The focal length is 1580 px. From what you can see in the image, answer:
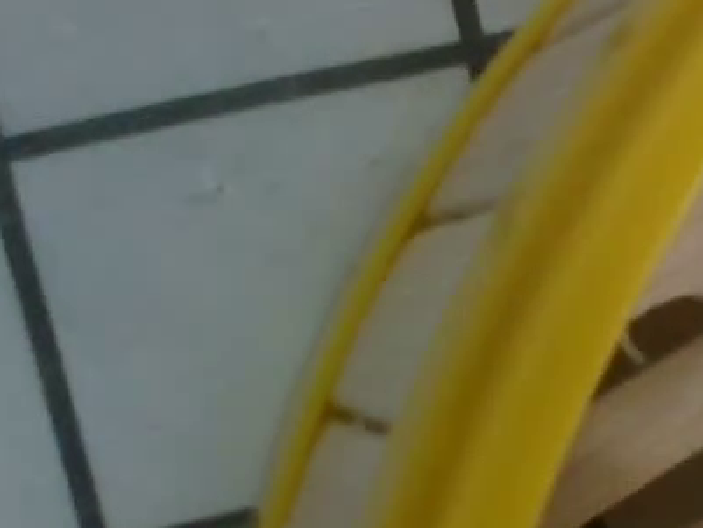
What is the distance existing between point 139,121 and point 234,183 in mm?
11

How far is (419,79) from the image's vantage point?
161 millimetres

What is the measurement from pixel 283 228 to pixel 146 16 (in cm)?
2.5

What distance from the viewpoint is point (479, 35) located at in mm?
162

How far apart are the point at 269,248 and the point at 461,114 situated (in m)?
0.023

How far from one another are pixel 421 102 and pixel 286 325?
0.026 metres

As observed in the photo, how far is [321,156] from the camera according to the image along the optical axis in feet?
0.521

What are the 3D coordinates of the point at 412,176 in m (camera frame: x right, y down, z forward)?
(0.006, -0.009, 0.160)

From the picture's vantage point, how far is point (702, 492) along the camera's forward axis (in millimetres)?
143

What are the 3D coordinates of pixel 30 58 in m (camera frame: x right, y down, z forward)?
(-0.031, -0.020, 0.154)

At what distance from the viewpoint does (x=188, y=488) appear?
15.3 centimetres

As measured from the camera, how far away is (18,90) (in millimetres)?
154

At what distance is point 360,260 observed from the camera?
6.22 inches

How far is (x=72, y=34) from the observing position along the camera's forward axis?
0.155 m

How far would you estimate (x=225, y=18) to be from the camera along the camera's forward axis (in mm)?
158

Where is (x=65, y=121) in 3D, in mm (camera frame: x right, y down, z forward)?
(-28, -14, 154)

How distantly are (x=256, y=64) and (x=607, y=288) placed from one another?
0.075 m
